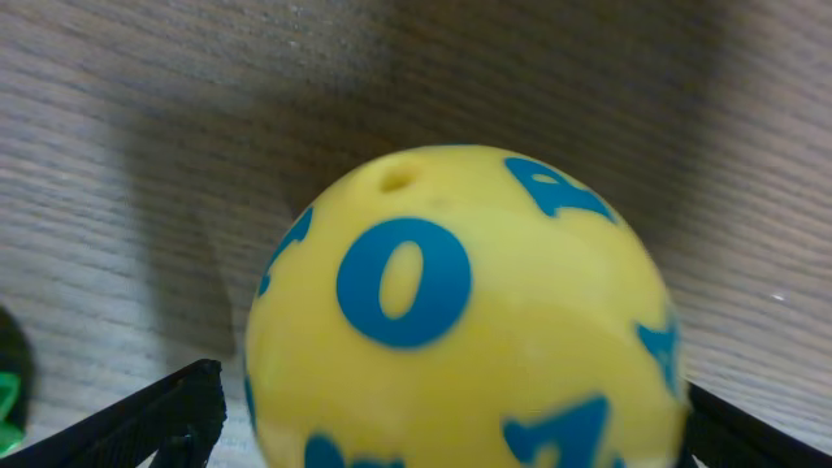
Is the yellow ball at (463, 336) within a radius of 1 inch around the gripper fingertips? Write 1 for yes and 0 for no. 0
